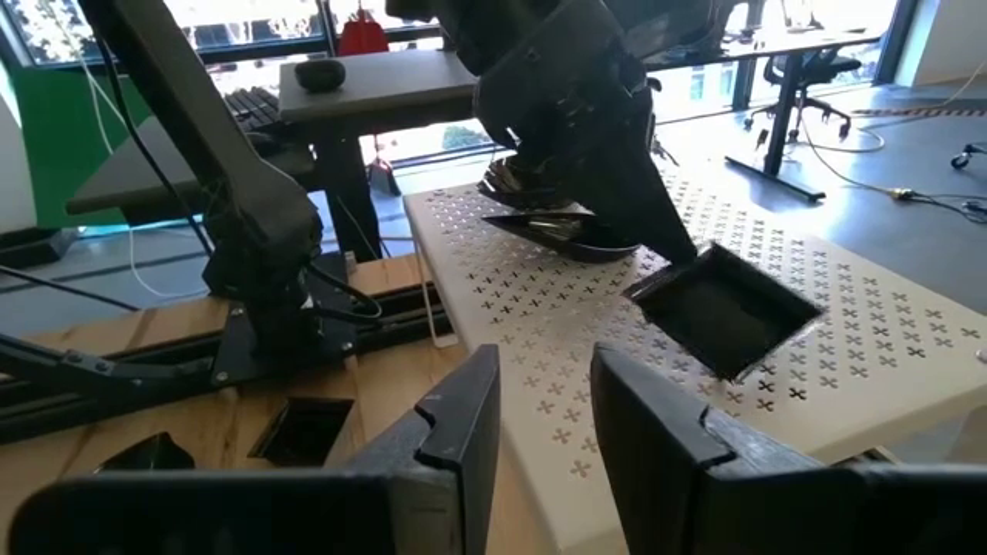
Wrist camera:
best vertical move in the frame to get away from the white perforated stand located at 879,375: up
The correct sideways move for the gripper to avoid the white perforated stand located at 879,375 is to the left.
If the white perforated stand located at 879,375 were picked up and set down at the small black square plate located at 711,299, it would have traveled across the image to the left.
